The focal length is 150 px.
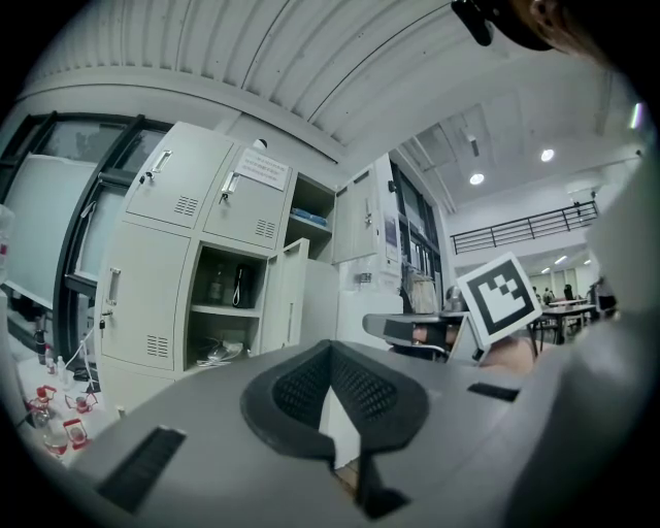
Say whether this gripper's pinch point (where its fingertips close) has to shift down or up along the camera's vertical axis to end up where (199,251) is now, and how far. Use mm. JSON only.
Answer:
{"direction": "up", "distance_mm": 98}

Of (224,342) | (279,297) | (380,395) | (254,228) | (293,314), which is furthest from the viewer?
(224,342)

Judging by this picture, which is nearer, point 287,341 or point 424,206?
point 287,341

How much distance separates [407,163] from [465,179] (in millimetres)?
2509

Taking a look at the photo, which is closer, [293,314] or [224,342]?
[293,314]

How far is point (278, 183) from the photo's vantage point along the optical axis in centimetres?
62.0

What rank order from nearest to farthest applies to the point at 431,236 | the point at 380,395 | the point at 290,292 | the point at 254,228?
the point at 380,395, the point at 290,292, the point at 254,228, the point at 431,236

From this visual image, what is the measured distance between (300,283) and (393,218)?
7.235 ft

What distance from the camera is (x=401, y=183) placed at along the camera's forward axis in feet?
11.580

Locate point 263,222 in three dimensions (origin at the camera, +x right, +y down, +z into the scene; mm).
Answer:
(-250, -162, 560)

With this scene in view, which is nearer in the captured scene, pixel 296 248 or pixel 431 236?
pixel 296 248

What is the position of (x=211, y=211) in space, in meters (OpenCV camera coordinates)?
(-0.400, -0.181, 0.447)

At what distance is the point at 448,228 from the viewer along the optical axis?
16.717 feet

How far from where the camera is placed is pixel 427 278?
2.351 m

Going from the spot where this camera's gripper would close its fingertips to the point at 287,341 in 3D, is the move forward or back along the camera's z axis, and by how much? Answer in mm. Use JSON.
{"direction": "forward", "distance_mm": 236}

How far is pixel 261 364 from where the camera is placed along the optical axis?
0.070 metres

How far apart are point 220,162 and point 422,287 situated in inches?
114.11

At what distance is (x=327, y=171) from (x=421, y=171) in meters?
4.092

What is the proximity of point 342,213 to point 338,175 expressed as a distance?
110.2 centimetres

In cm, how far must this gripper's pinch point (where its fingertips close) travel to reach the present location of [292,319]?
26.2

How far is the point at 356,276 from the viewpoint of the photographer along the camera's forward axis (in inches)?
37.42

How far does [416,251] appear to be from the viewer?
3314 mm

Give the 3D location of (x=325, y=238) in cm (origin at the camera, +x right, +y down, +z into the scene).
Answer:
(-2.1, -15.2, 90.4)

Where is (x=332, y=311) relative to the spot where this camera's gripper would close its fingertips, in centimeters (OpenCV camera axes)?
(0.8, 15.9, 57.4)

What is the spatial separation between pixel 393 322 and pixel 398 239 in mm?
2237

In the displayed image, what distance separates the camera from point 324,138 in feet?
4.495

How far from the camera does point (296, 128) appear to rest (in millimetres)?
1182
